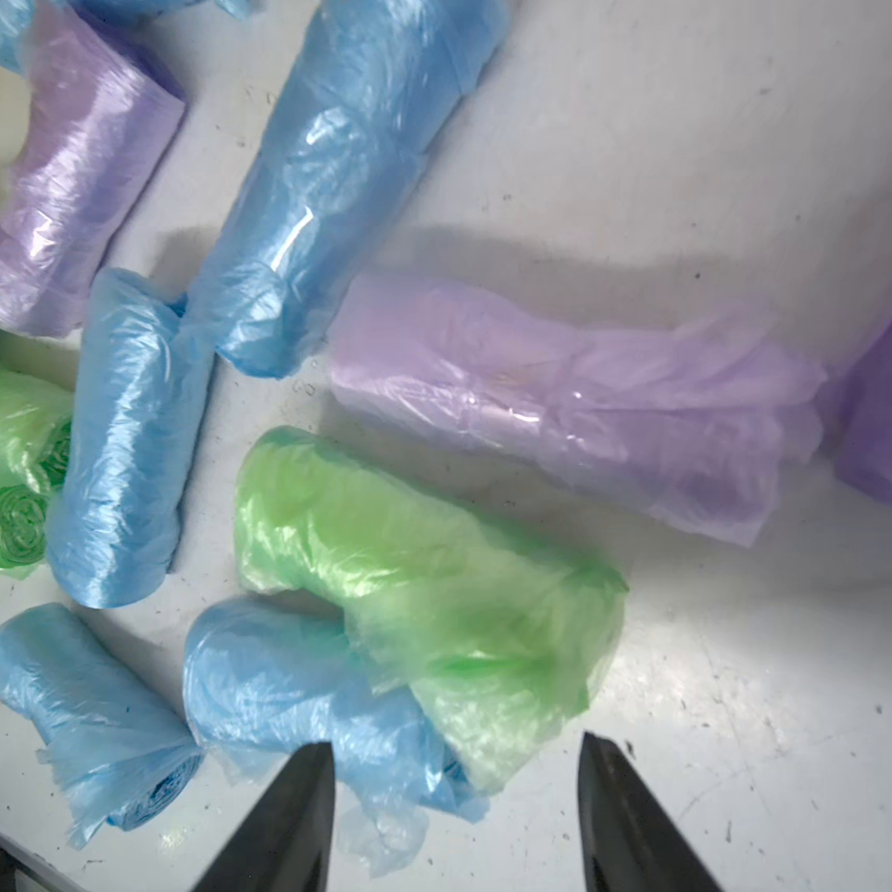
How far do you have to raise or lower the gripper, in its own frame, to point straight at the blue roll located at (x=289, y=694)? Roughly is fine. 0.03 meters down
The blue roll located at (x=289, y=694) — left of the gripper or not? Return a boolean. true
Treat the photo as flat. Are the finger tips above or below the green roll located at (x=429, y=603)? below
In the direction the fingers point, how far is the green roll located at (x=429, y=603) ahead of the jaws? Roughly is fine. 0.03 meters
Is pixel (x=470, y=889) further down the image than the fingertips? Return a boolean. true
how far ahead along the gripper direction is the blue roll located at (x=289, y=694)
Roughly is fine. 0.04 meters
